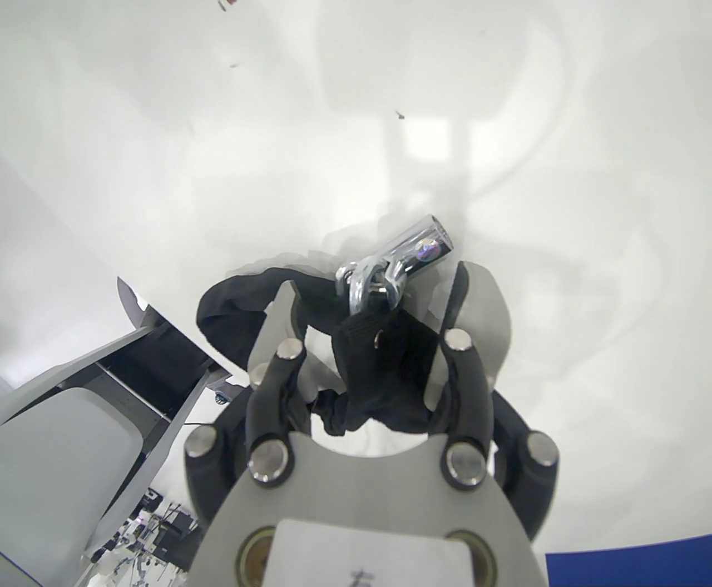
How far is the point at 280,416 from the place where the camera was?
68 mm

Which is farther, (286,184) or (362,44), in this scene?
(286,184)

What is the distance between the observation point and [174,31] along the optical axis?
0.300ft

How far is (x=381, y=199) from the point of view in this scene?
0.11 metres

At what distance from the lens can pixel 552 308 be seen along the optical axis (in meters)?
0.12

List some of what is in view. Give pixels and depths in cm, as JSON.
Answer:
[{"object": "lock", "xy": [366, 286], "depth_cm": 11.1}]

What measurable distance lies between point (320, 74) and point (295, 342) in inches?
3.72

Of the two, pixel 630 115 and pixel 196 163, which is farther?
pixel 196 163

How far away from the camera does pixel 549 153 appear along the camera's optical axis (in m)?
0.09

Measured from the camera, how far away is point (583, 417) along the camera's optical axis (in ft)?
0.48

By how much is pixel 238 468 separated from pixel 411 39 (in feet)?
0.44

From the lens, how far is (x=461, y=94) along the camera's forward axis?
85 millimetres

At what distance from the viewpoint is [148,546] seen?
108.32 inches

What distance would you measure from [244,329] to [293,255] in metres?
0.06

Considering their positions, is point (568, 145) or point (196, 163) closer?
point (568, 145)

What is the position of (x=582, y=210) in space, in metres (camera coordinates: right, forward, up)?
(0.076, 0.095, 0.025)

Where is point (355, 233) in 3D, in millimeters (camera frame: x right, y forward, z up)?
(-6, 120, 21)

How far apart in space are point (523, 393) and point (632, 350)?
0.05m
